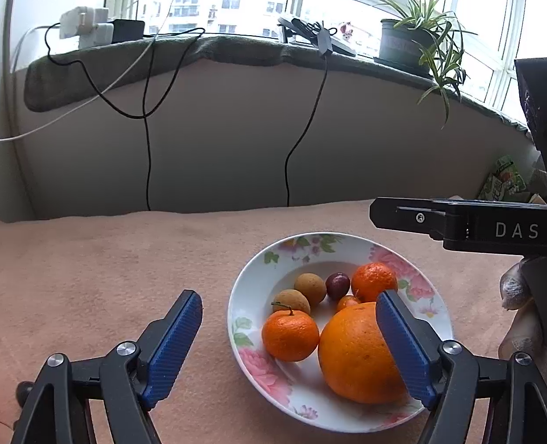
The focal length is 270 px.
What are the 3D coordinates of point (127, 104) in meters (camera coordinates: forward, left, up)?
(0.320, 0.210, 0.166)

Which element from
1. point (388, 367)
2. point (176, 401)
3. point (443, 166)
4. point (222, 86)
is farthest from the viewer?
point (443, 166)

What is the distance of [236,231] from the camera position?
28.5 cm

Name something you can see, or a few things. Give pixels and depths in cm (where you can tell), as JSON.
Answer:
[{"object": "potted plant", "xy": [409, 42]}, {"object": "white flowered plate", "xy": [259, 280], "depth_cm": 20.6}]

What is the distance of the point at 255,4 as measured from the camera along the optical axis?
86.3 centimetres

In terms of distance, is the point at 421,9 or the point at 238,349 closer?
the point at 238,349

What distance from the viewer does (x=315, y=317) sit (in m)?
0.20

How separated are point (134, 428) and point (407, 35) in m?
0.64

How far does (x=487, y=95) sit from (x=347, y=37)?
1.34 metres

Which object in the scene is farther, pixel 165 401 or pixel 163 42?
pixel 163 42

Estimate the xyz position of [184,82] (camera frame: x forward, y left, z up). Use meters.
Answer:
(0.326, 0.125, 0.193)

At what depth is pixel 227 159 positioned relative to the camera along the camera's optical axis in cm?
41.1

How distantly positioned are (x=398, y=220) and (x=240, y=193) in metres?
0.34

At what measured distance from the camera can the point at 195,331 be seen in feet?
0.35

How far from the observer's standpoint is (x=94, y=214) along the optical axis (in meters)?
0.40

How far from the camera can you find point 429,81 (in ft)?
1.38

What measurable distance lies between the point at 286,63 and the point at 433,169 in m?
0.43

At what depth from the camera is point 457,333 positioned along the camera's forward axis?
0.652ft
